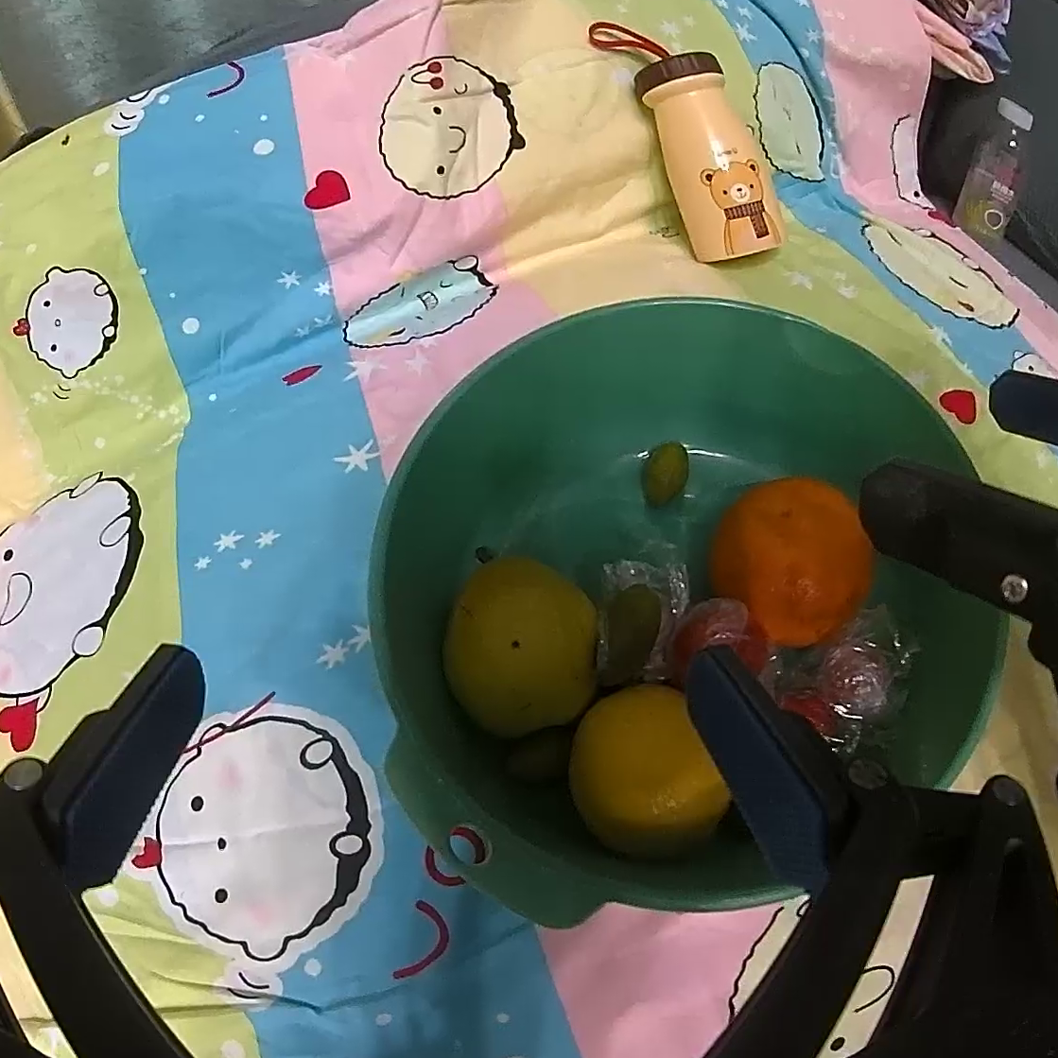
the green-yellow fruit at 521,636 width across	4.9 cm
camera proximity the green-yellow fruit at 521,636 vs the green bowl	The green-yellow fruit
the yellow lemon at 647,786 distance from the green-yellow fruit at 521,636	6.0 cm
